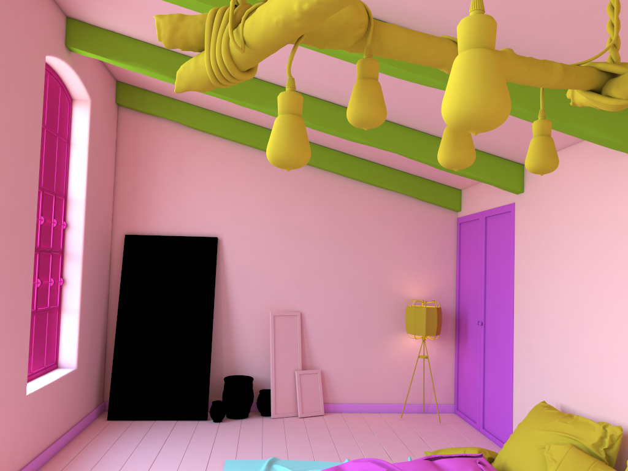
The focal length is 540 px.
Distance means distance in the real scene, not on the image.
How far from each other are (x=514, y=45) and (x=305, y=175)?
4048 mm

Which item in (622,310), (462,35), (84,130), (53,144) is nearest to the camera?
(462,35)

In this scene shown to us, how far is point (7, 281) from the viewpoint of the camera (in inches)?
162

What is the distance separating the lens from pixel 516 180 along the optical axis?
5.43m

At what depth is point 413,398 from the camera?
711 centimetres

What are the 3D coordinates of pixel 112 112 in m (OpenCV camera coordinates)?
(-2.49, -1.59, 6.71)

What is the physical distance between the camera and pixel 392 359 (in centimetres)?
711

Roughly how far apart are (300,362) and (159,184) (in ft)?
9.49

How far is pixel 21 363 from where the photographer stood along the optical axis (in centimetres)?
441

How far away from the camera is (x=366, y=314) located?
7110 mm

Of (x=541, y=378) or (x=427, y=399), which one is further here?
(x=427, y=399)

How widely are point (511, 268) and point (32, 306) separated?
4.72m

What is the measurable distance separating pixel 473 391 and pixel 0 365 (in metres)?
5.04

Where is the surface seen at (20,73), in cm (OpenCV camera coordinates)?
(-227, -130, 421)

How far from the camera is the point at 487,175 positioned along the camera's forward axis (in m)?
5.41

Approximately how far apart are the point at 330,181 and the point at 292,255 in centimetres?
109

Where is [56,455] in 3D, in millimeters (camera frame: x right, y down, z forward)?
(-2424, 2013, 5125)

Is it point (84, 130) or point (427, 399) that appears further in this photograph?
point (427, 399)

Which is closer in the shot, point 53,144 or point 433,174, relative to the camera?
point 53,144

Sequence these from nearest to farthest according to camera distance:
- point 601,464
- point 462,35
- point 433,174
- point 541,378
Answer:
point 462,35 < point 601,464 < point 541,378 < point 433,174

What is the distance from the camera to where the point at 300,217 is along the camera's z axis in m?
7.10

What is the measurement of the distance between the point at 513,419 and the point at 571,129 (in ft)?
10.4

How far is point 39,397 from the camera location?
479 cm
